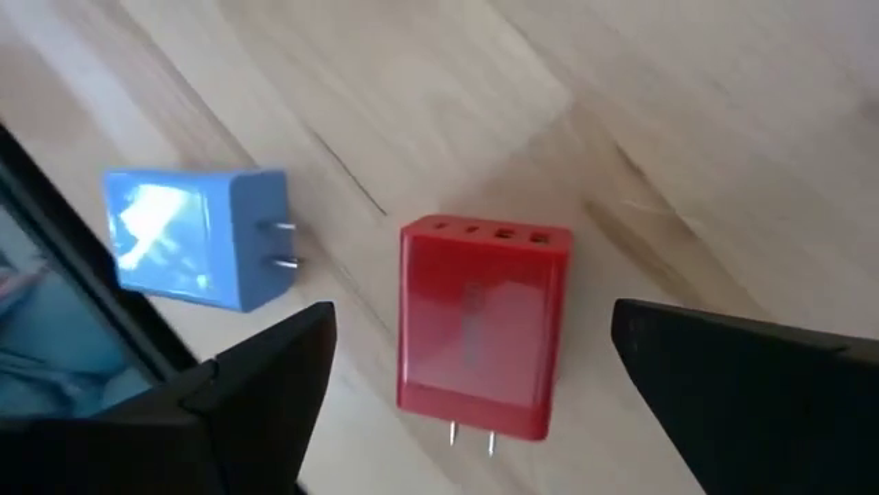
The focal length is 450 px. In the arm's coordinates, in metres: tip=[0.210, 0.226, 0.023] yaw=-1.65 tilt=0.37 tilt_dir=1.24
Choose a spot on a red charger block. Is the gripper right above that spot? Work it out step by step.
Red charger block: at (484, 323)
Where the gripper would land: (486, 313)
Offset right in the image ≈ -0.001 m
Offset up in the image ≈ -0.003 m
Image right, in the arm's axes = (cos(yaw), sin(yaw)) = (cos(-1.65), sin(-1.65)) = (-0.079, -0.997)
Image up, in the arm's axes = (-sin(yaw), cos(yaw)) = (0.997, -0.079)
Move = offset right * image right + offset up * image up = -0.001 * (-0.079, -0.997) + (-0.003) * (0.997, -0.079) = (-0.003, 0.001) m
Target = tip + move = (0.210, 0.226) + (-0.003, 0.001) = (0.207, 0.227) m
Length of the move = sqrt((-0.003)^2 + 0.001^2) = 0.003 m
Lined up (within 0.02 m)? 0.003 < 0.02, so yes
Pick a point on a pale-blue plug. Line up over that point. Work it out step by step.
Pale-blue plug: at (199, 257)
Where the gripper would land: (486, 313)
Offset right in the image ≈ -0.096 m
Offset up in the image ≈ 0.004 m
Image right, in the arm's axes = (cos(yaw), sin(yaw)) = (cos(-1.65), sin(-1.65)) = (-0.079, -0.997)
Image up, in the arm's axes = (-sin(yaw), cos(yaw)) = (0.997, -0.079)
Move = offset right * image right + offset up * image up = -0.096 * (-0.079, -0.997) + 0.004 * (0.997, -0.079) = (0.012, 0.095) m
Target = tip + move = (0.210, 0.226) + (0.012, 0.095) = (0.222, 0.321) m
Length of the move = sqrt(0.012^2 + 0.095^2) = 0.096 m
Lined up to begin with (within 0.02 m)? 0.096 >= 0.02, so no
